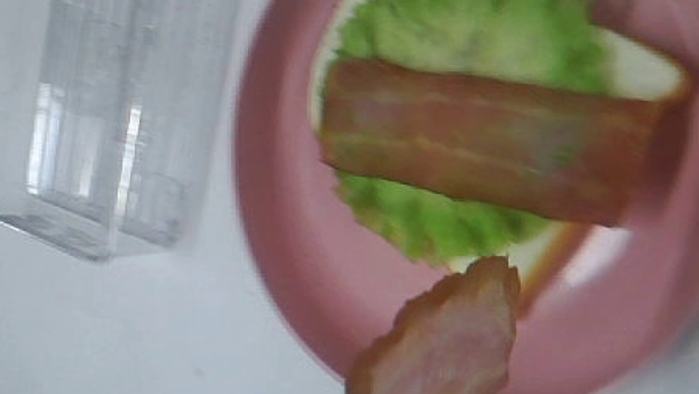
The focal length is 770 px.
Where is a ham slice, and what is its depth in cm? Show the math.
Position in the image: (552, 154)
Opposite edges: (481, 200), (498, 81)
Size in the image = √((498 - 481)² + (200 - 81)²) = 120 px
Real size ≈ 4.2 cm
Distance = focal length · real size / size in the image = 770 · 4.2 / 120 = 26.9 cm
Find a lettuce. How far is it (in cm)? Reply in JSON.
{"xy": [487, 11], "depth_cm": 27.9}
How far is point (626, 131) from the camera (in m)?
0.250
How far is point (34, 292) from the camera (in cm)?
45.6
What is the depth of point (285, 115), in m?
0.342
